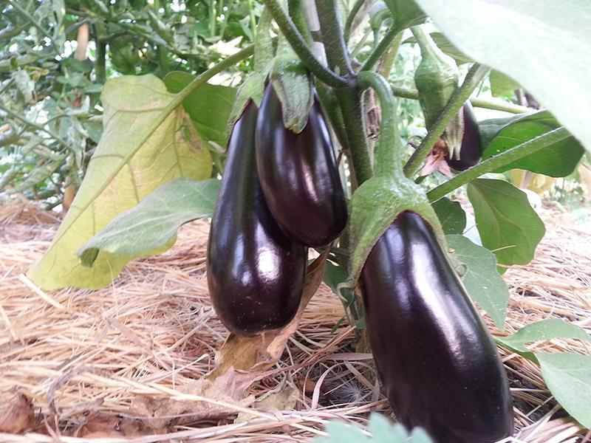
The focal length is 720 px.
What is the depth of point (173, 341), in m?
0.70
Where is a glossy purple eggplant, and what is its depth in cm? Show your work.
Position in the image: (251, 246)
Edges: (249, 102), (260, 330)
Size in the image = √((260 − 249)² + (330 − 102)²) = 228 px
True size ≈ 17.0 cm
Depth = focal length × true size ÷ size in the image = 720 × 17.0 ÷ 228 = 53.7 cm
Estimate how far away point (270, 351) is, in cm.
57.3
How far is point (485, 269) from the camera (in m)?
0.57
